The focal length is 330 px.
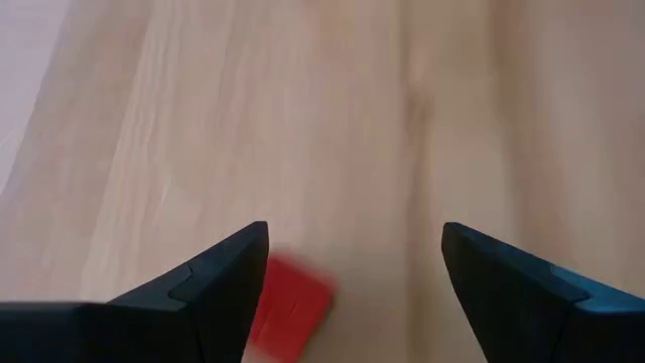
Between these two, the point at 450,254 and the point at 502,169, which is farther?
the point at 502,169

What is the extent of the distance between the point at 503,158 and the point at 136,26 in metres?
0.21

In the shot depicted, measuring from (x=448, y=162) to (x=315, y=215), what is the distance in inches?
2.70

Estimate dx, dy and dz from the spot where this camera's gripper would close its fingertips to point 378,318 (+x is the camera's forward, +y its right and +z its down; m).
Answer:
(0.025, 0.012, 0.036)

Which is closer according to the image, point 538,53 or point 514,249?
point 514,249

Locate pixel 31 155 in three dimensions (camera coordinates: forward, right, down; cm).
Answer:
(15.7, -14.3, -1.4)

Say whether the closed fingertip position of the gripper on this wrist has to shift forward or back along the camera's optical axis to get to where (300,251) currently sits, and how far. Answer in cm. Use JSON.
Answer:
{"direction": "forward", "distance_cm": 3.3}

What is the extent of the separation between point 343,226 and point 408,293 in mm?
40

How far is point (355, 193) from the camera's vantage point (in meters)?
0.15

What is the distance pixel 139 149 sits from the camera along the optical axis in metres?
0.16

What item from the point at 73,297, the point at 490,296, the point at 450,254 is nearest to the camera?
the point at 490,296

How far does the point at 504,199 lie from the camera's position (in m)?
0.15

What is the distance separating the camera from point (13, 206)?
14.9cm

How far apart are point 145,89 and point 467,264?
17.1 centimetres

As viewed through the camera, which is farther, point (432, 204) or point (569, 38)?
point (569, 38)

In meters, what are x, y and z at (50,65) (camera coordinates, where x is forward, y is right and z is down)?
(0.174, -0.148, -0.065)

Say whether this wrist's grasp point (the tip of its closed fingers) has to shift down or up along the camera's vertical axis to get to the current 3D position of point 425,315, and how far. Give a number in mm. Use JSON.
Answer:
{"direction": "down", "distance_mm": 35}

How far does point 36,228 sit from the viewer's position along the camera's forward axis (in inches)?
5.73

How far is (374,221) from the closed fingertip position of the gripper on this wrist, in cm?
4.0

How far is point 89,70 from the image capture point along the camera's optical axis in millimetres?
173

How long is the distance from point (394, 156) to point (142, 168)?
0.396ft

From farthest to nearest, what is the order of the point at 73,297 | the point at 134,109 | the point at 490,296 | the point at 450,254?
the point at 134,109 → the point at 73,297 → the point at 450,254 → the point at 490,296

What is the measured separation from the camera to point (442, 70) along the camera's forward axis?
0.17 metres

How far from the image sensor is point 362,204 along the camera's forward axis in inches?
5.89

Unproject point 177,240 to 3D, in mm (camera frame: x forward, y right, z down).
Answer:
(144, -65, 25)

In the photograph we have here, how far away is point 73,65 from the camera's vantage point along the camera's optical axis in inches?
6.84

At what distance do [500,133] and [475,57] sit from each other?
0.05 m
